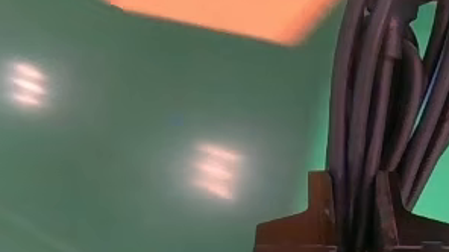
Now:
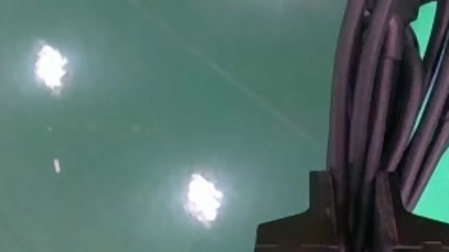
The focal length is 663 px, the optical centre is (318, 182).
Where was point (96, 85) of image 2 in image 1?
out of view
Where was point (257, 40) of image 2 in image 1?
out of view
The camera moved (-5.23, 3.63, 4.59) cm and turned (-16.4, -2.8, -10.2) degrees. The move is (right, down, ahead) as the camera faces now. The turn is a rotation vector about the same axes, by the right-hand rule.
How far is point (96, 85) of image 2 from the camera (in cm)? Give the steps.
Same point in image 1: out of view, so can't triangulate
Estimated depth ≈ 60.1 cm
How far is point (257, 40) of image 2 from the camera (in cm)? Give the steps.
Same point in image 1: out of view, so can't triangulate
Estimated depth ≈ 47.2 cm
